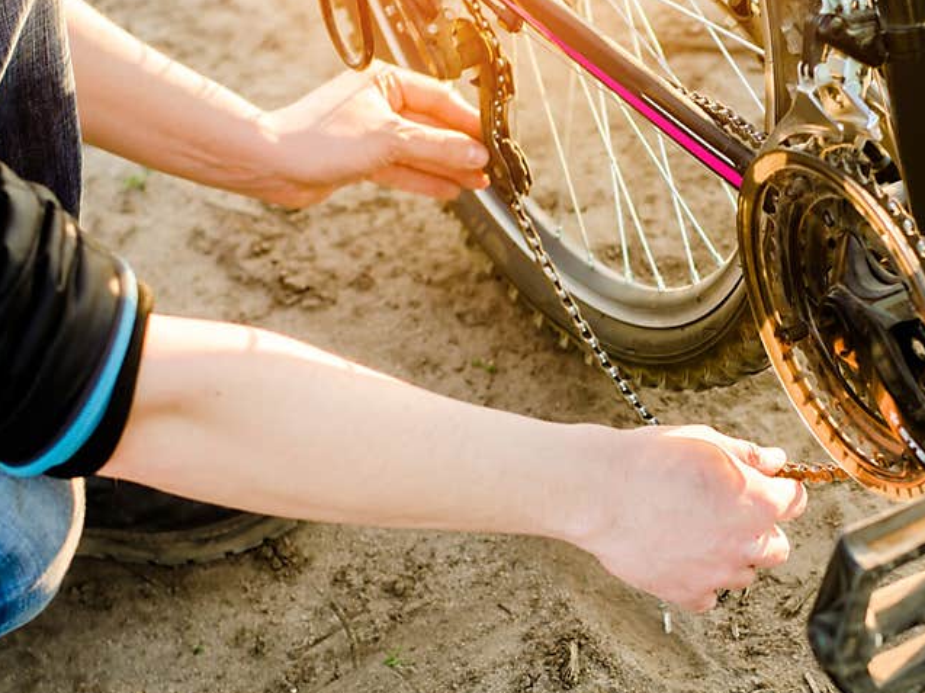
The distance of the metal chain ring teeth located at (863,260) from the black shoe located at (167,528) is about 20.1 in.
